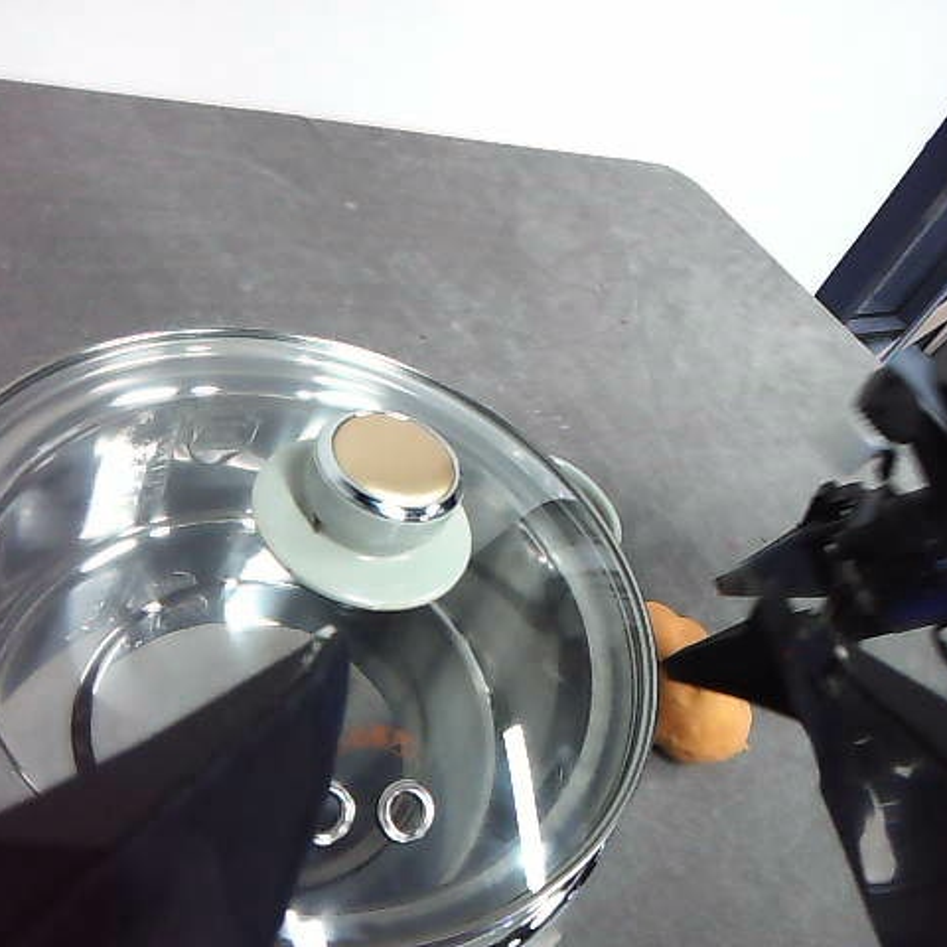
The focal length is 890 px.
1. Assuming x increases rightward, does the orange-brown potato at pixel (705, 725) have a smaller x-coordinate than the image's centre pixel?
No
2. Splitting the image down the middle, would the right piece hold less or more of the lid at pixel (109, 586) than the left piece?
Less
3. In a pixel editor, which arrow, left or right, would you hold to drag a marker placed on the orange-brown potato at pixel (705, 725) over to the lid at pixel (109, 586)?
Left
